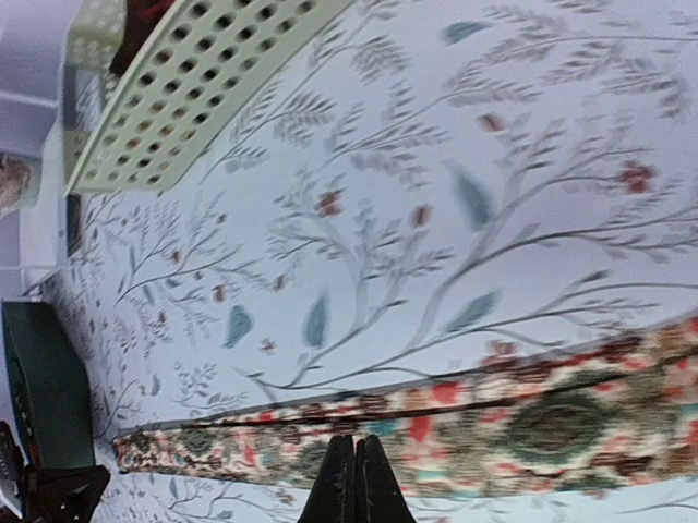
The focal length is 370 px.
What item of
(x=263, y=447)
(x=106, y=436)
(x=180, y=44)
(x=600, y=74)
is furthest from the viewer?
(x=106, y=436)

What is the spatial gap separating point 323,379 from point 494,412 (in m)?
0.087

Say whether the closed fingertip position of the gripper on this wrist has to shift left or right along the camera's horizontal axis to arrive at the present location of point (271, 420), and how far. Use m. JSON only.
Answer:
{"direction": "left", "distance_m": 0.048}

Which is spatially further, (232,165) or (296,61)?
(232,165)

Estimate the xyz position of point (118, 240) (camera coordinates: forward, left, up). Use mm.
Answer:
(302, 218, 17)

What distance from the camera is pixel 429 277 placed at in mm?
155

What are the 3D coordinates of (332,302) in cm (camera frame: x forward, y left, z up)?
(18.0, 0.9, -2.1)

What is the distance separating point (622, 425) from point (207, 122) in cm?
26.1

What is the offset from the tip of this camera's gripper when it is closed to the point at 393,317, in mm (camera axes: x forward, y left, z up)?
(71, -17, 26)

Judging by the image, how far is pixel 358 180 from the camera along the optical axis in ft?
0.564

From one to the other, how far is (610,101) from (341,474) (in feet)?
0.515

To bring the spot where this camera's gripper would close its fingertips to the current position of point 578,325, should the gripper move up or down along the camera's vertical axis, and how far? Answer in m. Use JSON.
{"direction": "up", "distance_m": 0.027}

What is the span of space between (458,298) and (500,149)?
2.49 inches

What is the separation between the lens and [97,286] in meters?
0.333

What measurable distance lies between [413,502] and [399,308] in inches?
3.98

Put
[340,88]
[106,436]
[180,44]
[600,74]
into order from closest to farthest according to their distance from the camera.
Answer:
[600,74], [180,44], [340,88], [106,436]

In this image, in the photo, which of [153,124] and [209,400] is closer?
[153,124]

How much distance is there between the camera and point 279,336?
198 millimetres

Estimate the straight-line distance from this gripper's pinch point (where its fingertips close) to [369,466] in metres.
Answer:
0.020

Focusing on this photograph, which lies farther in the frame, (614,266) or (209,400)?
(209,400)

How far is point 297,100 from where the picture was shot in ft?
0.625

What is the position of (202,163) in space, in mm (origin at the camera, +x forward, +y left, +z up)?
(232, 100, 64)

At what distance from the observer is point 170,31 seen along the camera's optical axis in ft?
0.431

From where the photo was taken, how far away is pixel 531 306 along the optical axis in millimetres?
133

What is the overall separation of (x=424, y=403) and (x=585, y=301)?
8.1cm

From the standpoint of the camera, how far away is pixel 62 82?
0.209m

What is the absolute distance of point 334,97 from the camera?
0.178 meters
